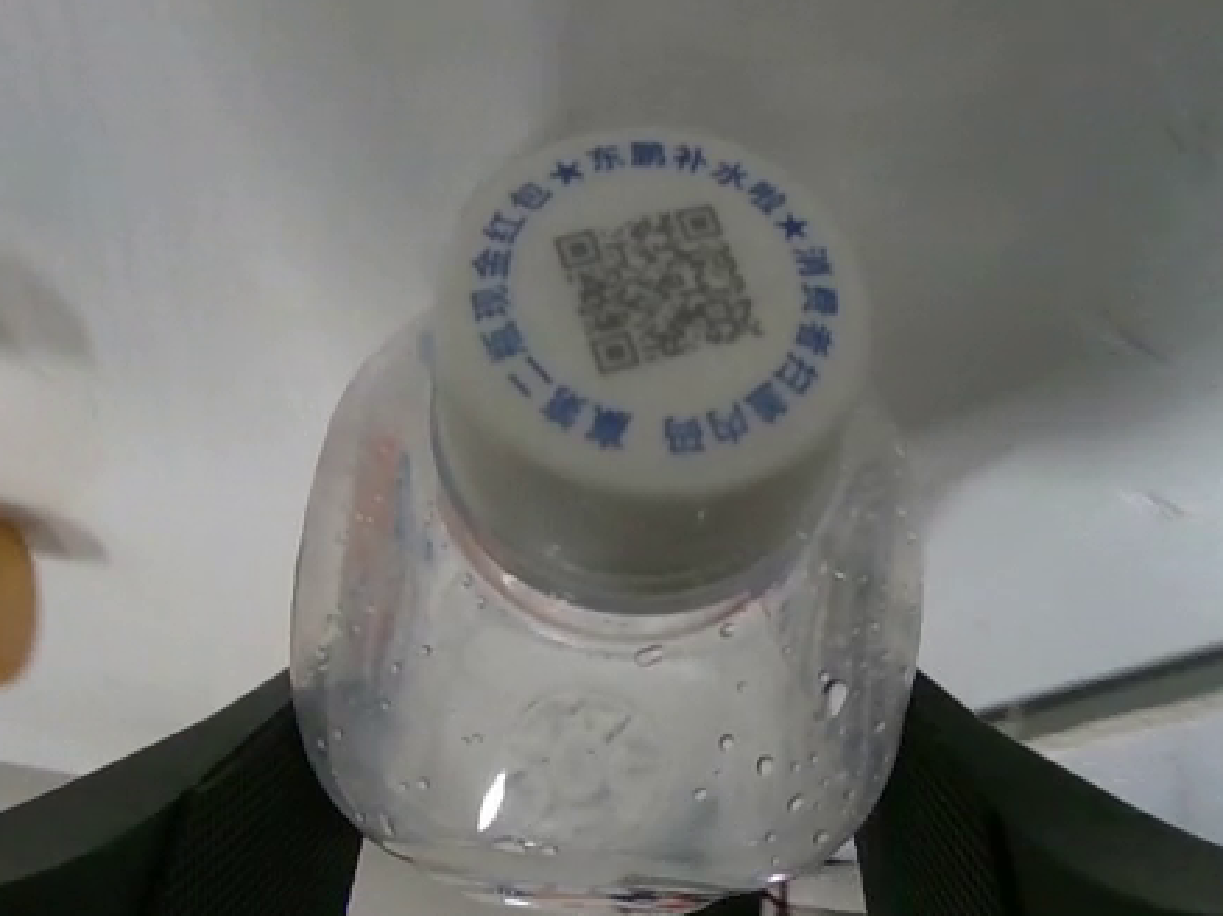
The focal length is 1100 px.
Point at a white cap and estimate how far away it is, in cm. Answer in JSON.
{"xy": [651, 336], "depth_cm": 7.7}
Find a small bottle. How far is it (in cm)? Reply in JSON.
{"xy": [610, 573], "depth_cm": 8.2}
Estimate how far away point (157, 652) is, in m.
0.365
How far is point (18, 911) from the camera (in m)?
0.064
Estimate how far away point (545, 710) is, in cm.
9.5
